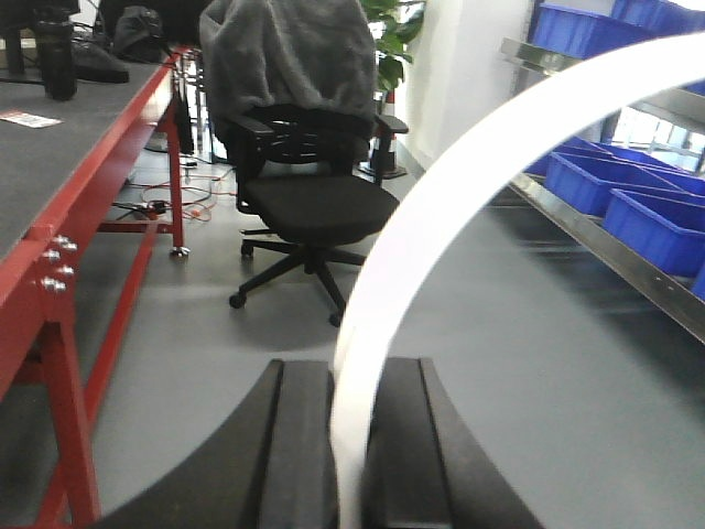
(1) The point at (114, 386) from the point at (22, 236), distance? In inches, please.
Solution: Around 36.4 inches.
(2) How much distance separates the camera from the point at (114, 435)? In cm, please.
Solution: That's 137.1 centimeters.
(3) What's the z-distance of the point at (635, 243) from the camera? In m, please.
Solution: The point at (635, 243) sits about 1.793 meters away.
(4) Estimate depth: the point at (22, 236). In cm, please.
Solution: I'd estimate 71.5 centimeters.
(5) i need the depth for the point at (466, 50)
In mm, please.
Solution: It's about 2513 millimeters away.
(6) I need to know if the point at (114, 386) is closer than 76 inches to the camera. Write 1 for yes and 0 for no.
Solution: 1
